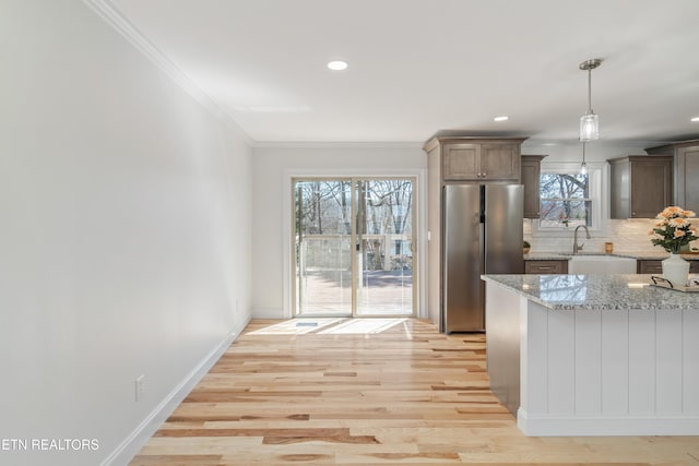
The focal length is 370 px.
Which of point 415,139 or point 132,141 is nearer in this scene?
point 132,141

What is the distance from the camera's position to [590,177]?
528 centimetres

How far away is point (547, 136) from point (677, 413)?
3.50 metres

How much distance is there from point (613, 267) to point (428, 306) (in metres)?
2.32

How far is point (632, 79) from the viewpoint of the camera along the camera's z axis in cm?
290

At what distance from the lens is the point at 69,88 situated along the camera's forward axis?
1.64 metres

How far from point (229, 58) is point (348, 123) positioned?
5.94 feet

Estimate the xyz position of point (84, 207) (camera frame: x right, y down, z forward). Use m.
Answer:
(-1.23, -0.12, 1.73)

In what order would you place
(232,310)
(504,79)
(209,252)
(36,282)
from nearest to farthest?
(36,282), (504,79), (209,252), (232,310)

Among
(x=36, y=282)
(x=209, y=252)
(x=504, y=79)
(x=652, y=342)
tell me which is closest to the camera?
(x=36, y=282)

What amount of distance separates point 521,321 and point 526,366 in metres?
0.28

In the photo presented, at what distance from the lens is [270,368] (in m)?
3.49

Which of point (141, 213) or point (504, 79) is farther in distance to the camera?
point (504, 79)

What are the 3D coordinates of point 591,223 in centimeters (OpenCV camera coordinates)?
(339, -14, 524)

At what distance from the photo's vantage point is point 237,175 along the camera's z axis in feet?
14.5

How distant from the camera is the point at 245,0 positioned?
74.1 inches

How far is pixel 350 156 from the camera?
5.19 m

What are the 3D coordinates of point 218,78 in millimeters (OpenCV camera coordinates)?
(-1009, -1199, 2891)

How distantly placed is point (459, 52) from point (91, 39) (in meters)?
2.09

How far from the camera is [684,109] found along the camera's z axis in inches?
146

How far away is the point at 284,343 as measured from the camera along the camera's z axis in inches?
165

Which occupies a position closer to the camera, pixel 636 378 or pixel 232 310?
pixel 636 378

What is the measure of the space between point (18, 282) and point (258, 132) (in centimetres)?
351
